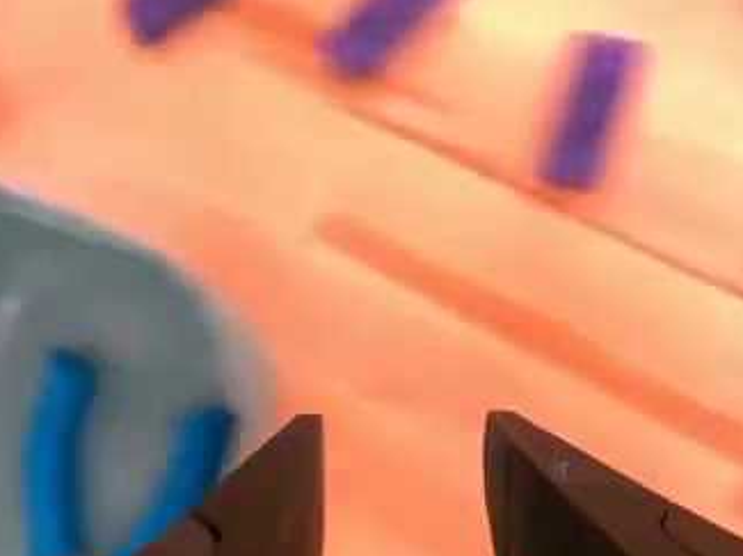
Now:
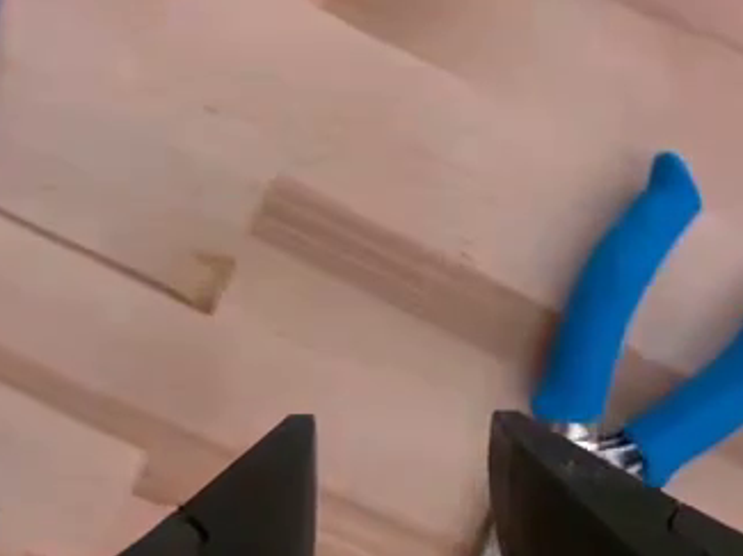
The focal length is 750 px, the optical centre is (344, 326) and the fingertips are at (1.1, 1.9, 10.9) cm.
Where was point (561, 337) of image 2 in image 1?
out of view
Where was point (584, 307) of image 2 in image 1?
out of view
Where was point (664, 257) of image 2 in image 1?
out of view
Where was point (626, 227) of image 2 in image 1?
out of view
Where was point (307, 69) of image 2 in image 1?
out of view
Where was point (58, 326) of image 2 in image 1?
[670, 344]
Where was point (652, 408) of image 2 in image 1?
out of view
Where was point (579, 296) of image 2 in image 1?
out of view
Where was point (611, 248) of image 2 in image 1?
out of view
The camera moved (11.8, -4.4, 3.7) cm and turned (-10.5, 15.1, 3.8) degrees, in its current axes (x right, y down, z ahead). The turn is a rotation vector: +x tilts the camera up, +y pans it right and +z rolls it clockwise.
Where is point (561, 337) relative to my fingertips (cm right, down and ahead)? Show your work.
In image 1: out of view, so can't triangulate
Depth by eye ≈ 20.1 cm
Right of the camera = (x - centre x) · depth / focal length = (561 - 344) · 20.1 / 750 = 5.8 cm
Down from the camera = (y - centre y) · depth / focal length = (337 - 326) · 20.1 / 750 = 0.3 cm
From the fingertips = (right, down, depth) - fingertips = (5.8, 0.3, 20.1) - (1.1, 1.9, 10.9) = (4.7, -1.6, 9.2) cm
Between the fingers? no
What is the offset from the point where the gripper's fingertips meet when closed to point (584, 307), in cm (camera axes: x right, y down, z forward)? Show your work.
In image 1: out of view, so can't triangulate
Depth by eye ≈ 19.5 cm
Right of the camera = (x - centre x) · depth / focal length = (584 - 344) · 19.5 / 750 = 6.2 cm
Down from the camera = (y - centre y) · depth / focal length = (307 - 326) · 19.5 / 750 = -0.5 cm
From the fingertips = (right, down, depth) - fingertips = (6.2, -0.5, 19.5) - (1.1, 1.9, 10.9) = (5.1, -2.4, 8.6) cm
Between the fingers? no
